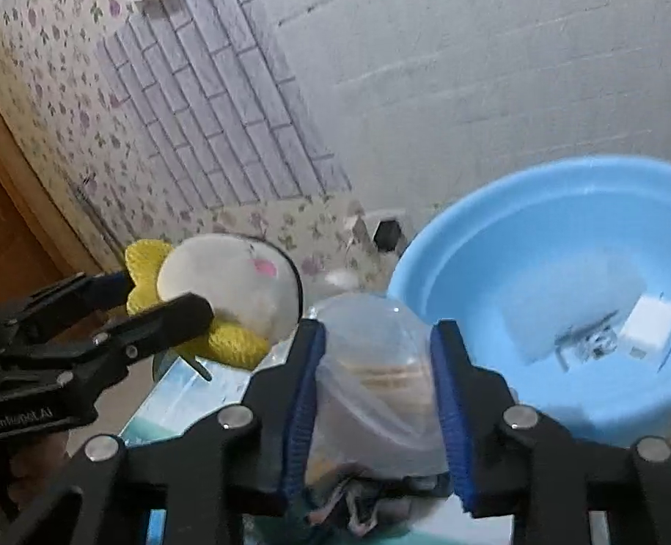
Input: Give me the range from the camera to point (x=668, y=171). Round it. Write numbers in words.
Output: ten inches
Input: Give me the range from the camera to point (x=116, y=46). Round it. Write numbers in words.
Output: forty inches
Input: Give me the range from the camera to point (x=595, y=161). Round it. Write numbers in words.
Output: thirteen inches
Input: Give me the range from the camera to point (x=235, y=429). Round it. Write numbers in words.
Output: three inches
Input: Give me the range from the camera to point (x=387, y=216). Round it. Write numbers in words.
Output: forty inches
